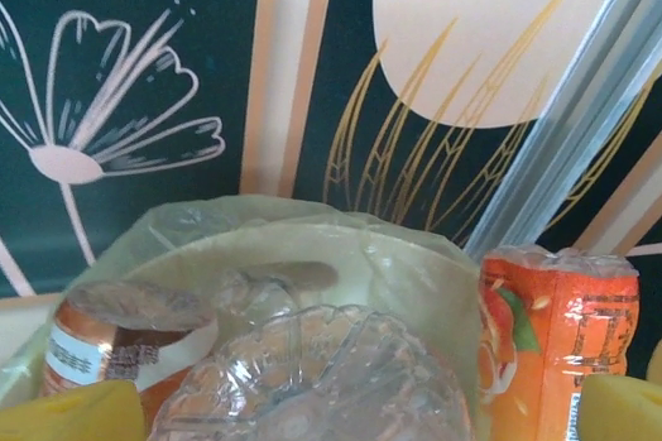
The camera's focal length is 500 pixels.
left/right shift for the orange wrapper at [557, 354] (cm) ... right: 8
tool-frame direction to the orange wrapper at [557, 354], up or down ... down
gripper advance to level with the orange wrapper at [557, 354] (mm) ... 77
